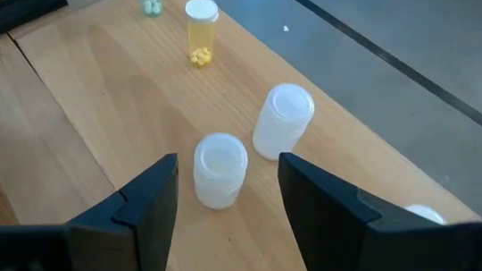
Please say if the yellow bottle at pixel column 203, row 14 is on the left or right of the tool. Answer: left
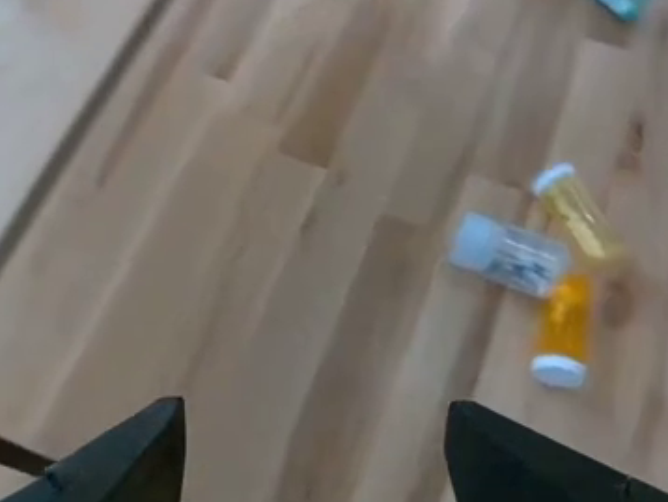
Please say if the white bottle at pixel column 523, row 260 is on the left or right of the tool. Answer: right
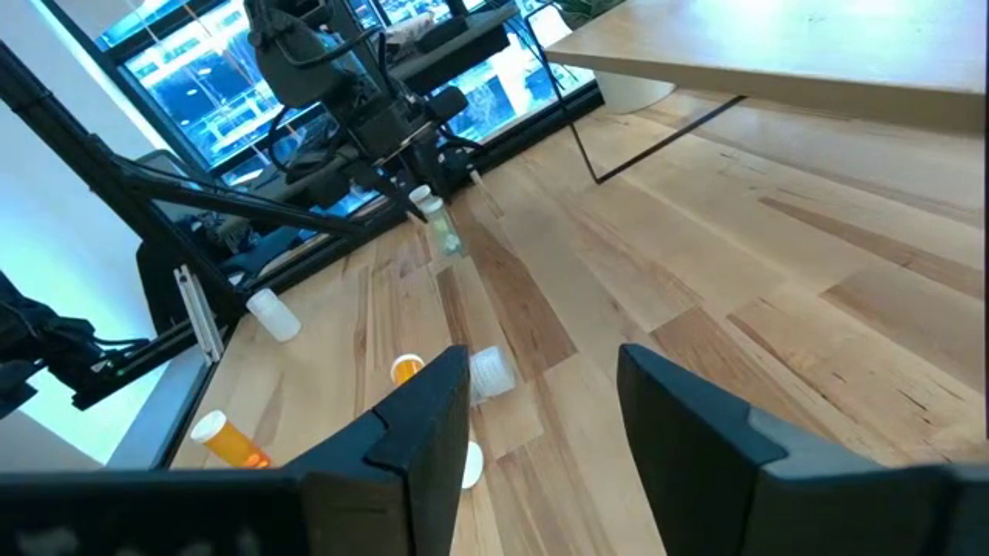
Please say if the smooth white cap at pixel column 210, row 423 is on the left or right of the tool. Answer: left
